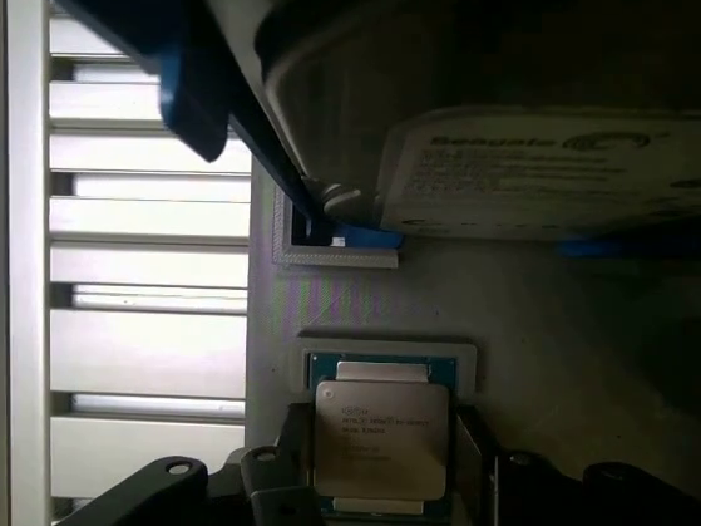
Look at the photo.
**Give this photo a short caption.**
Processor and Seagate drive near gripper

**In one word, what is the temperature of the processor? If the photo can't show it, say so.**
Unknown

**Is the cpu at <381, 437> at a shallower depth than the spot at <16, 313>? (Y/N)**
Y

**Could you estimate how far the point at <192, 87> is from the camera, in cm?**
Its depth is about 3.8 centimetres.

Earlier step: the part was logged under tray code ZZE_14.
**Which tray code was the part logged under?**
ZZE_14

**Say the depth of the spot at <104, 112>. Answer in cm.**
It's roughly 17.3 centimetres from the lens.

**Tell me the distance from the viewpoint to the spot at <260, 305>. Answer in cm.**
Depth: 16.6 centimetres.

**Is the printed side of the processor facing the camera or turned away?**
Facing the camera

